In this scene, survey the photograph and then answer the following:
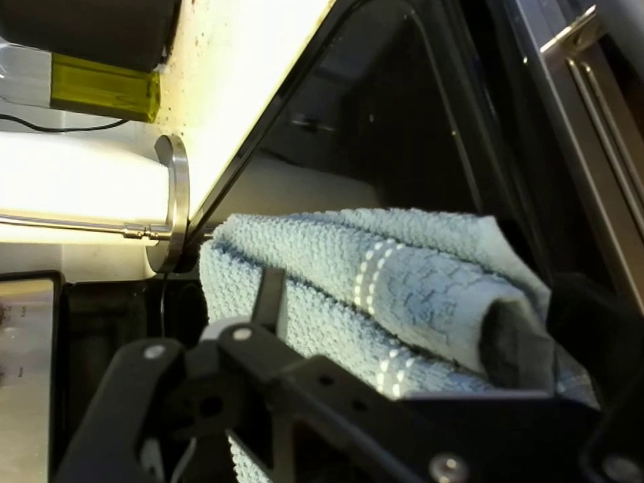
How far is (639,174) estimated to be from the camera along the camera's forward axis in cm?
23.1

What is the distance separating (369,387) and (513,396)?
3.1cm

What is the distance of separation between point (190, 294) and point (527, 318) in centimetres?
43.8

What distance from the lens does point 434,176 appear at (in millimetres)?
214

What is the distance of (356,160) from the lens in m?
0.267

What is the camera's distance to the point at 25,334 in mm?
551

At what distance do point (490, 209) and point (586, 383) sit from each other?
2.69 inches

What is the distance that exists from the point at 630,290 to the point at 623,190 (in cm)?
5.4

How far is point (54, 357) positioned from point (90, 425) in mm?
535

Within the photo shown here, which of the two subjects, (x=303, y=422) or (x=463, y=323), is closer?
(x=303, y=422)

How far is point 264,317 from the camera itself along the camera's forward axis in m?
0.128

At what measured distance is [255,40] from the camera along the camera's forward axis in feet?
1.292

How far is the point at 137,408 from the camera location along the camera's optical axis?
0.092 meters

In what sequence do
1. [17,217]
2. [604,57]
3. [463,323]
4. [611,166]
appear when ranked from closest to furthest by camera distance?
[463,323] < [611,166] < [604,57] < [17,217]

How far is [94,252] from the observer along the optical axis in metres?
0.714

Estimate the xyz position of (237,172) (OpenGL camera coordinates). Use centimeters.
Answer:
(-7.3, 6.0, -42.4)

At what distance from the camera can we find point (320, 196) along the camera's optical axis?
30.0 cm

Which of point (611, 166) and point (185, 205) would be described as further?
point (185, 205)

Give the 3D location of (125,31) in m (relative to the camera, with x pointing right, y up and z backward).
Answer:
(-0.237, 0.253, -0.600)

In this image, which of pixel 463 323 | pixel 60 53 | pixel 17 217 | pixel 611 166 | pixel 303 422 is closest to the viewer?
pixel 303 422

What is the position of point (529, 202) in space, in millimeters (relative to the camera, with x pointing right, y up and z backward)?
(75, 14, -177)

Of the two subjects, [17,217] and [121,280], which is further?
[121,280]

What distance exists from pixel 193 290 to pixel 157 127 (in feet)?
0.916
